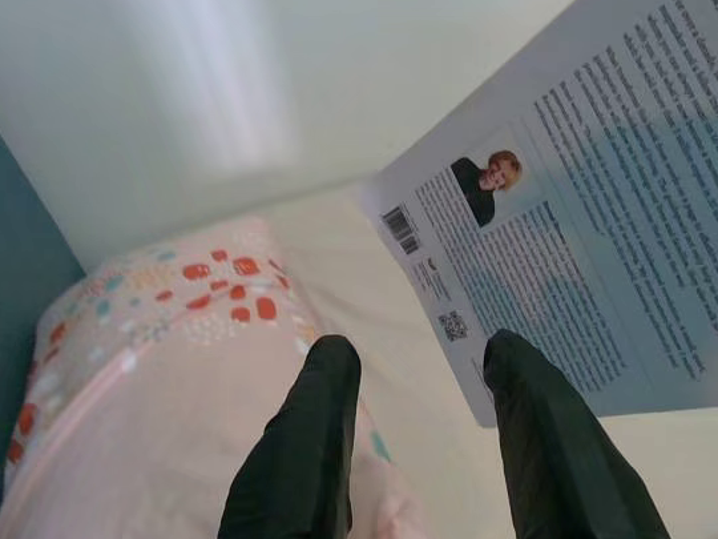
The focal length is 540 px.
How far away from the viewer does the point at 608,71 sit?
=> 174 mm
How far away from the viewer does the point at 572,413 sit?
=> 76 mm
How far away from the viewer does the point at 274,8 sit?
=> 927 mm
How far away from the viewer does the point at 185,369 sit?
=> 528 mm
